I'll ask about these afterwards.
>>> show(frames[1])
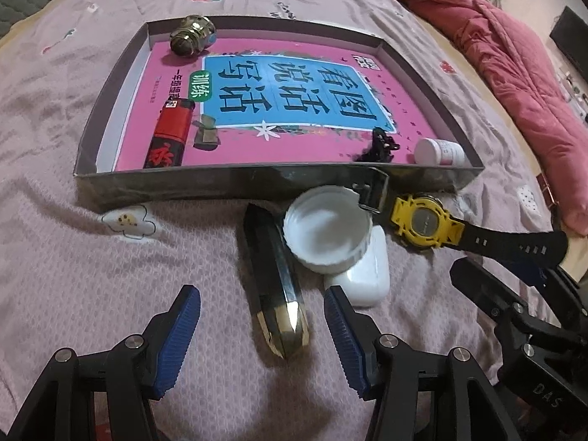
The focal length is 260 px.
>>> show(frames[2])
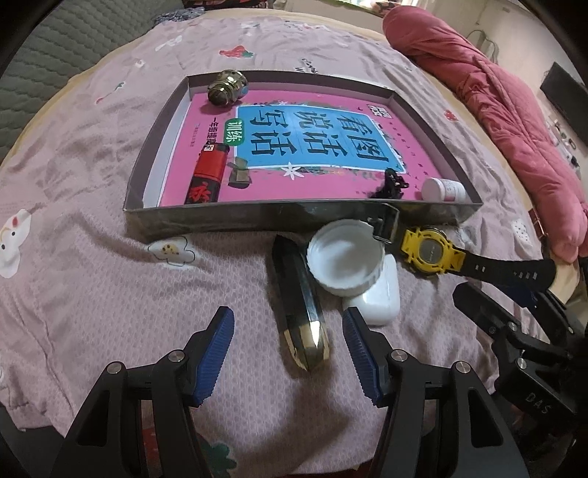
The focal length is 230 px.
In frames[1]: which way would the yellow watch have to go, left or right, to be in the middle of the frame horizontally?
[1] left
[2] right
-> [1] left
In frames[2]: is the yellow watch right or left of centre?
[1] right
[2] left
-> [1] right
